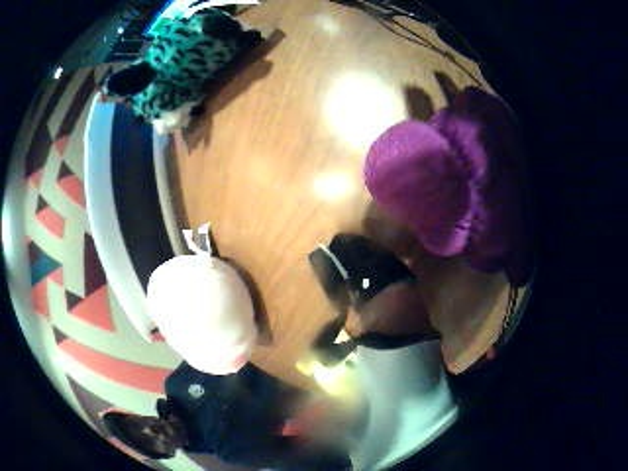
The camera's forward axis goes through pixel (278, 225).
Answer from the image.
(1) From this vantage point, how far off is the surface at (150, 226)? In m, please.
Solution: 0.165 metres.
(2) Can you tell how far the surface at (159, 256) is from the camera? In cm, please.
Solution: 17.4 centimetres.
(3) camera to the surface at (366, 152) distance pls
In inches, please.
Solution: 3.0 inches.
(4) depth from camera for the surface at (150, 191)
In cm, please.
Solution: 17.0 centimetres.
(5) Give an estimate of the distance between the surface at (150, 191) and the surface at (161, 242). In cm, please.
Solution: 7.5 centimetres.
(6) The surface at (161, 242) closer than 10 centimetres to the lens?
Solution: No.
